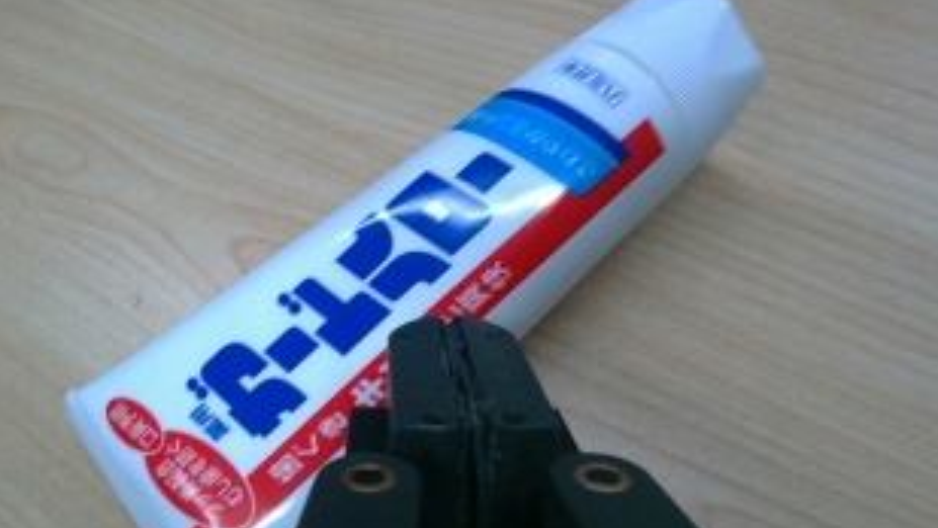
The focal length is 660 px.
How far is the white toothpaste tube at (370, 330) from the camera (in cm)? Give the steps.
Real size ≈ 14.7 cm
Endpoints: (125, 503), (758, 58)
Apparent size = √((758 − 125)² + (503 − 58)²) = 774 px
Distance = focal length × real size ÷ apparent size = 660 × 14.7 ÷ 774 = 12.5 cm
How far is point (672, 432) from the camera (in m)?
0.131
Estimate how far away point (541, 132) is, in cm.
12.3
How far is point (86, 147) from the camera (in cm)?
18.1
